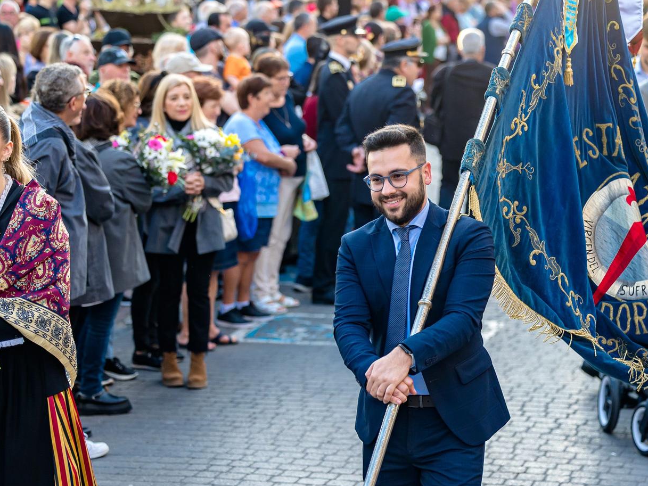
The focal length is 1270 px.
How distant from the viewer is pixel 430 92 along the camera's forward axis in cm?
1389

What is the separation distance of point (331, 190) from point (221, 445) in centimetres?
410

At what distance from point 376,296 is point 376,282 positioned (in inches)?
2.0

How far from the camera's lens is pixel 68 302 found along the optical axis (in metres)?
5.03

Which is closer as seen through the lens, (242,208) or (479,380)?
(479,380)

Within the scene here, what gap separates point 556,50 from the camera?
545cm

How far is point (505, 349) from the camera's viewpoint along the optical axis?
31.7 feet

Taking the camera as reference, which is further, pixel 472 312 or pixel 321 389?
pixel 321 389

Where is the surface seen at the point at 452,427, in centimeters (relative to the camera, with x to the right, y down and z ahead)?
(45, 64, 440)

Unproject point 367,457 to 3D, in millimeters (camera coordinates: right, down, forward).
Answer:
(160, 783, 4665)

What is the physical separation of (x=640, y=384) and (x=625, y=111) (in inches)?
49.2

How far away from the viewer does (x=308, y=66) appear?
43.3 ft

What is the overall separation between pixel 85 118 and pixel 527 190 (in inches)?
138

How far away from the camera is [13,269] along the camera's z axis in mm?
4921

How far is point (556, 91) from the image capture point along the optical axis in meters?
5.44

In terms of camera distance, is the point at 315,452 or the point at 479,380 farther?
the point at 315,452

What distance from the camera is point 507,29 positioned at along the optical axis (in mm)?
19577

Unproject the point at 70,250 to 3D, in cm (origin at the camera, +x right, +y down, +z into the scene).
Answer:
(-128, 4, 652)

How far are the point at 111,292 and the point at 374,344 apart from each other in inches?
131

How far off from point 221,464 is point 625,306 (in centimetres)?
273

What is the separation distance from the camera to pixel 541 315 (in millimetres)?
5170

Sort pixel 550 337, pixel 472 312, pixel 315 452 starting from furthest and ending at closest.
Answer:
pixel 315 452
pixel 550 337
pixel 472 312

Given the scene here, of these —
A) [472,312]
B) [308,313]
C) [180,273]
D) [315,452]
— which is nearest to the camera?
[472,312]
